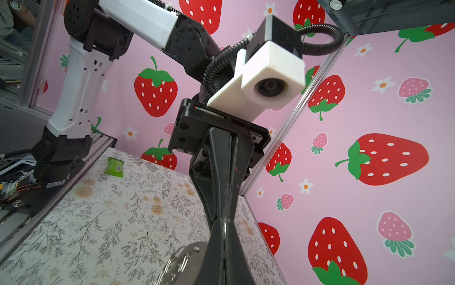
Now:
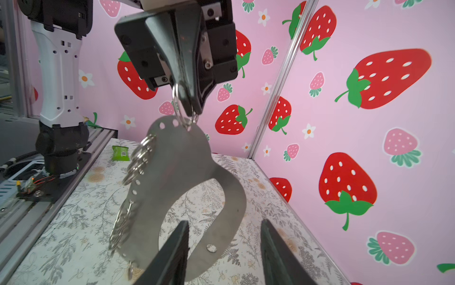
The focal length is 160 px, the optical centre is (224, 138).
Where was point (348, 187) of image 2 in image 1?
[338, 259]
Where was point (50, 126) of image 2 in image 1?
[57, 136]
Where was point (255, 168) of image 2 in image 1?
[246, 208]
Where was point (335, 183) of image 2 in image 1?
[326, 250]
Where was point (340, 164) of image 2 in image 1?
[333, 231]
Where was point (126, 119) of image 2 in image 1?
[128, 131]
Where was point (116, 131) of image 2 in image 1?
[115, 140]
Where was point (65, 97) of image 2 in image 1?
[81, 110]
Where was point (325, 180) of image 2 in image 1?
[316, 243]
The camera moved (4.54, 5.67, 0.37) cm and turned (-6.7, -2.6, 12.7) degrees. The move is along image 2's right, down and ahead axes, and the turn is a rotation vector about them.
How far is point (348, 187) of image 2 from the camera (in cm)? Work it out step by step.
Match in image 1: (338, 259)
Lens distortion: small, but non-square pixels can throw off triangulation
Estimated depth ~ 50.4 cm
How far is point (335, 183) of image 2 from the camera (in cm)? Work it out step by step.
Match in image 1: (326, 250)
Lens distortion: small, but non-square pixels can throw off triangulation
Estimated depth ~ 54.2 cm
